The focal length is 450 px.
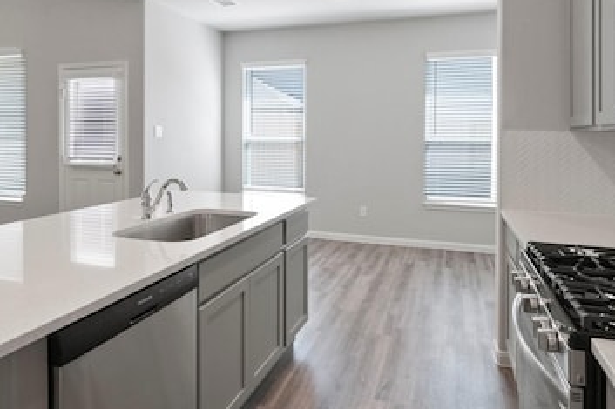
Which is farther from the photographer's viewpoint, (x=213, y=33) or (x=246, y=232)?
(x=213, y=33)

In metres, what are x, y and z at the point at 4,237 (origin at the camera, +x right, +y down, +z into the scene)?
(-1.22, 0.12, 1.80)

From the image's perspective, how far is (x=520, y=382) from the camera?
1816 millimetres

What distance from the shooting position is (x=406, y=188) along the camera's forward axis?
18.1 ft

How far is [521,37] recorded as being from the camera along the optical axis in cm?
247

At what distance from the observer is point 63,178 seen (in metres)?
5.06

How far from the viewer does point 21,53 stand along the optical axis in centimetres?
505

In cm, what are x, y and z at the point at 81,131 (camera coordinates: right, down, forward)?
(-257, -85, 495)

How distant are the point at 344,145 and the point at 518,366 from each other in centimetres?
407

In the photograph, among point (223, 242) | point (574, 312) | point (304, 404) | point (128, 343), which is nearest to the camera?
point (574, 312)

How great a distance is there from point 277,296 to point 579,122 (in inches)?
70.2

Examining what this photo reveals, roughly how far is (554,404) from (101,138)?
190 inches

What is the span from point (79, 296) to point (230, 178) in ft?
16.6

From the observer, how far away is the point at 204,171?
19.1 feet

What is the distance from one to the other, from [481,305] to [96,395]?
316cm

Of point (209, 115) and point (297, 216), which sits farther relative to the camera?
point (209, 115)

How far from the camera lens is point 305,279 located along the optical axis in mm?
2969

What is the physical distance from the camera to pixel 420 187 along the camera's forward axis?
17.9 feet

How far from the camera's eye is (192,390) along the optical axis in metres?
1.75

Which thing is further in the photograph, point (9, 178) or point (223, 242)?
point (9, 178)

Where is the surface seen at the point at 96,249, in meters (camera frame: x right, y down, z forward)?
(-0.79, 0.16, 1.69)

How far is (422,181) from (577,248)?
377 centimetres

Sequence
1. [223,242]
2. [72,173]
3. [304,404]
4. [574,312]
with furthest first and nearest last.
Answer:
1. [72,173]
2. [304,404]
3. [223,242]
4. [574,312]
